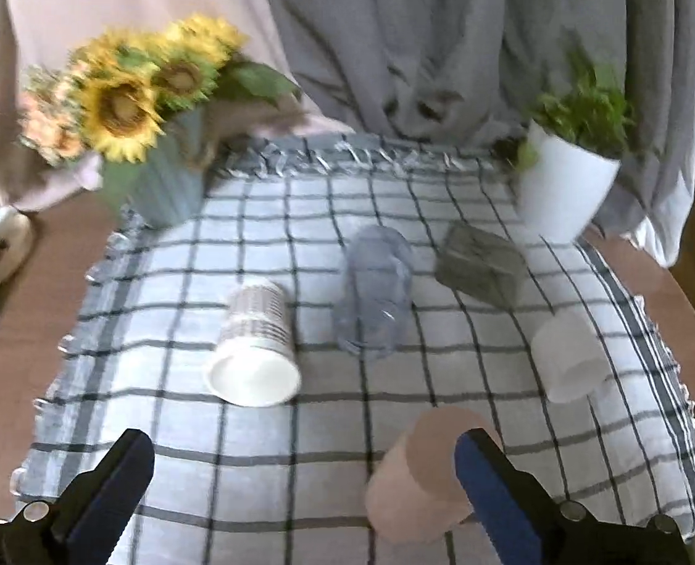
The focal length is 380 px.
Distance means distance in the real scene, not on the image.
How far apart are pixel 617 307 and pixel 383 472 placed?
407 millimetres

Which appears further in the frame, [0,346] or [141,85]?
[0,346]

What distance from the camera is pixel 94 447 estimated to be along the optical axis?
25.1 centimetres

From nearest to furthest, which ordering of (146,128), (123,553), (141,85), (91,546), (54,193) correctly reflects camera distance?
(91,546)
(123,553)
(141,85)
(146,128)
(54,193)

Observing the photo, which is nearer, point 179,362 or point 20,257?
point 179,362

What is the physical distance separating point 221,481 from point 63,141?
34.8cm

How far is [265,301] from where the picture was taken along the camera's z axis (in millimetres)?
311

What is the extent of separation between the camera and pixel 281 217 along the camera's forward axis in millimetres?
490

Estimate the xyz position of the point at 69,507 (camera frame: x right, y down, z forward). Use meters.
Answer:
(-0.060, 0.048, 0.055)

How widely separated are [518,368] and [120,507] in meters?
0.36

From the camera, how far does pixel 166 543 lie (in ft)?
0.68

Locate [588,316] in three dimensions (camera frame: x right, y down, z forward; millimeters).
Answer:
(299, 32, 399)

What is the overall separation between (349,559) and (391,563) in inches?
1.20

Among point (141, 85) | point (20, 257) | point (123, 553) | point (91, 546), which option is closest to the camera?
point (91, 546)

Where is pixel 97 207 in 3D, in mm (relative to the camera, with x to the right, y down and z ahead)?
(-407, -137, 524)

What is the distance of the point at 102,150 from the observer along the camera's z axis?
12.03 inches

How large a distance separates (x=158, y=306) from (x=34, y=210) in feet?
1.46

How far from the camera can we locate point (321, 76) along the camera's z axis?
55.8 centimetres

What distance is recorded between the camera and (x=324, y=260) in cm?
43.5

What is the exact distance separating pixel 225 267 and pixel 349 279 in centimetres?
16.6

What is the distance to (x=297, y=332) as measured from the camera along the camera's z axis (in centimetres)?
35.8

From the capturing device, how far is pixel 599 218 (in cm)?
53.2

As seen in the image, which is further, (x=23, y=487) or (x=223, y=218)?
(x=223, y=218)
